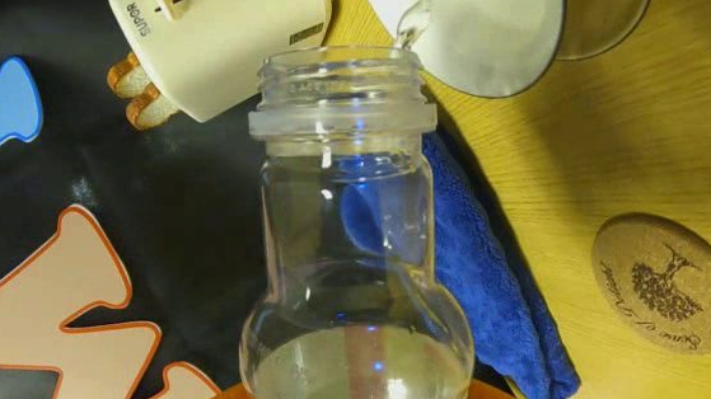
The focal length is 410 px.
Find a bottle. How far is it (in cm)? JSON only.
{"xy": [359, 347], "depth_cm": 8.7}
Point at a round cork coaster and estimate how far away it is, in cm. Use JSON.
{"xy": [664, 277], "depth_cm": 16.3}
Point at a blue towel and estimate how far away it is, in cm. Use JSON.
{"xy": [546, 372], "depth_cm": 31.5}
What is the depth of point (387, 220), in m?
0.088
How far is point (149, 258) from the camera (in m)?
0.449
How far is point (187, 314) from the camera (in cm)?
45.0
